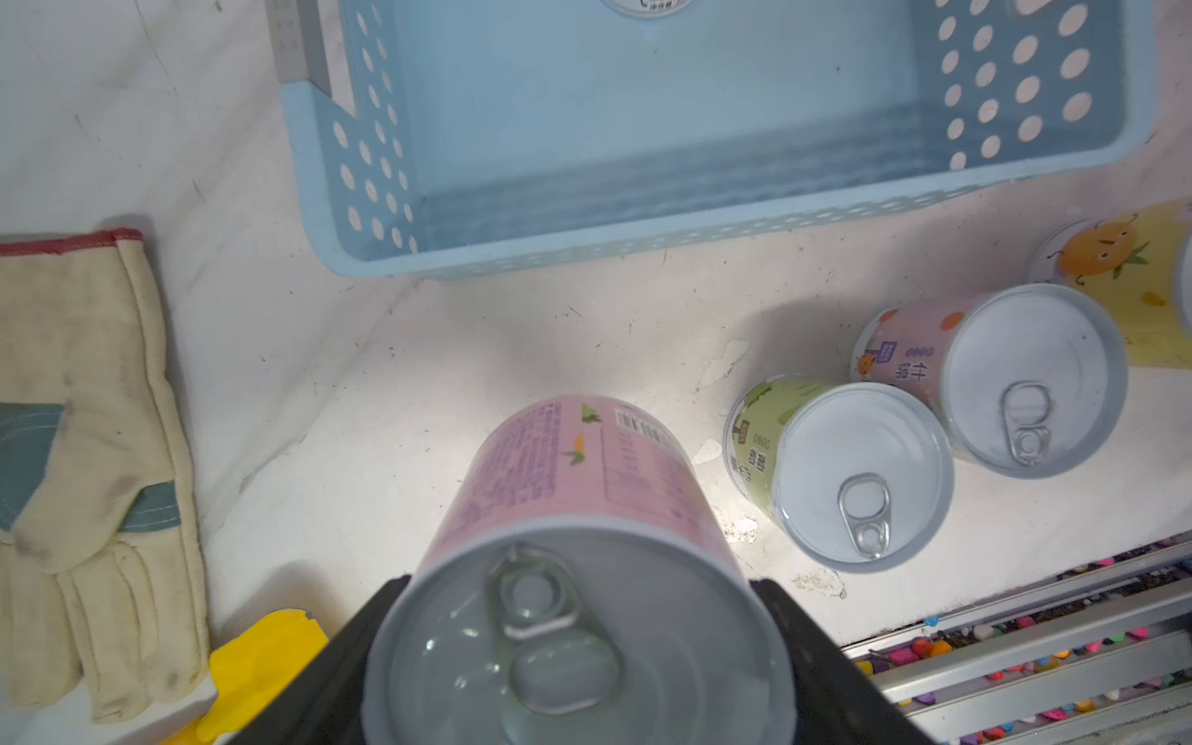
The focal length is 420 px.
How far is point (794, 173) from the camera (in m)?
0.224
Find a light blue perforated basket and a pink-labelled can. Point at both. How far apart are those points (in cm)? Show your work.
Light blue perforated basket: at (560, 130), depth ≈ 22.4 cm
Pink-labelled can: at (1012, 361), depth ≈ 17.2 cm
Gap across the image ≈ 22.2 cm
Depth gap = 22.4 − 17.2 = 5.2 cm
Straight-line distance = √(gap across the image² + depth gap²) = √(22.2² + 5.2²) = 22.8 cm
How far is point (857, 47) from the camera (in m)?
0.221
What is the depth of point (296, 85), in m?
0.143
